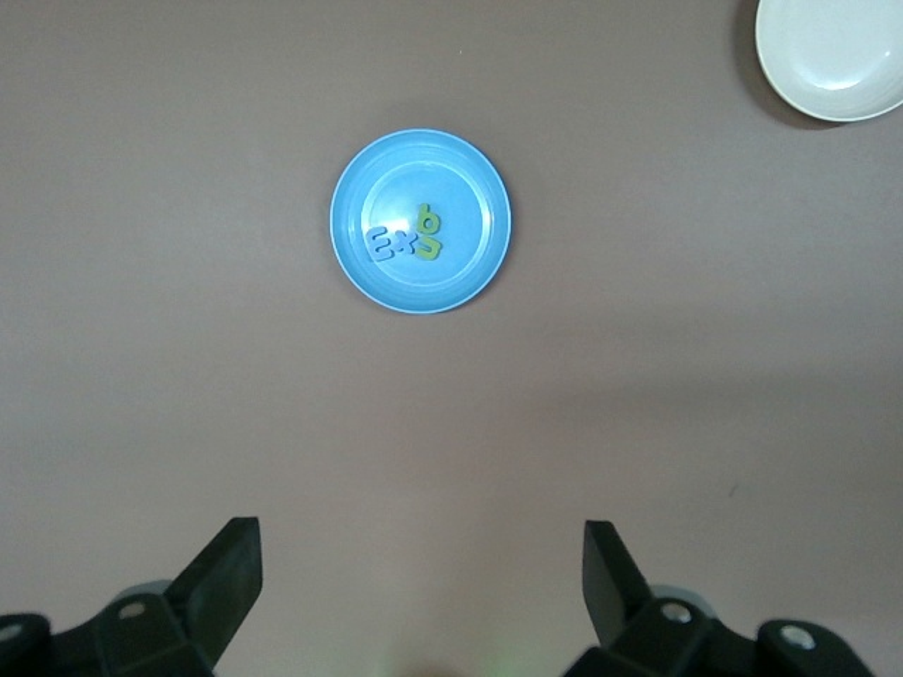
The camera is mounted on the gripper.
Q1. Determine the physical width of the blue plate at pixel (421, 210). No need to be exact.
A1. Approx. 0.20m

